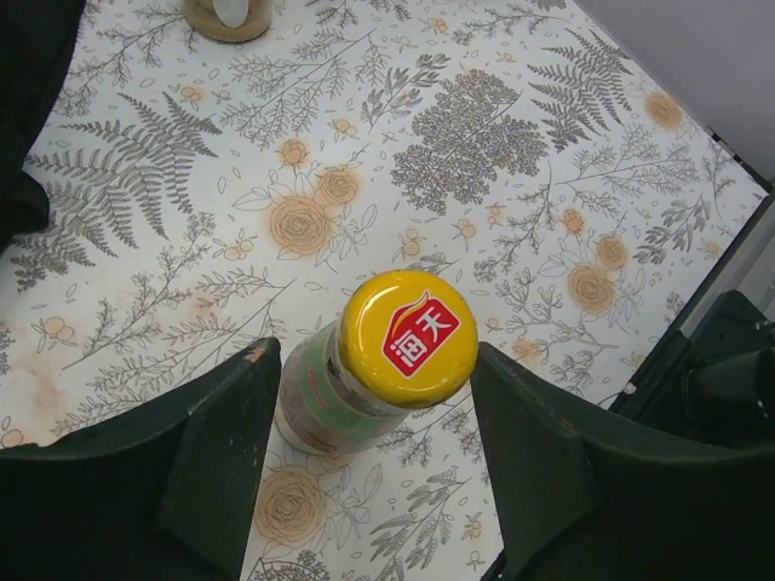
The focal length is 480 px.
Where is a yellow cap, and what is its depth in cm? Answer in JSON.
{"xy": [407, 333], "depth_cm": 10.6}
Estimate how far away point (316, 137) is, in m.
0.34
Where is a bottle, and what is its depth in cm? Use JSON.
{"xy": [230, 21], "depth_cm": 33.1}
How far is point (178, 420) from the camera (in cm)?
8.4
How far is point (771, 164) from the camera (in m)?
0.47
